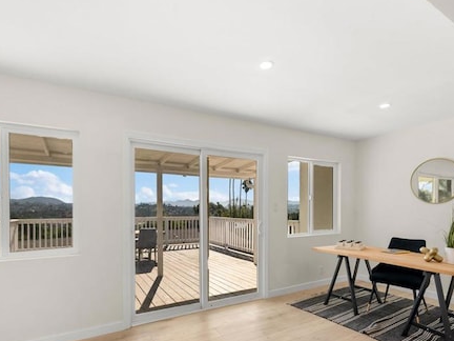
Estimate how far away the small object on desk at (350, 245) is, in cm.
347.9
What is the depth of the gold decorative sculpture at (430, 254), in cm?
266.4
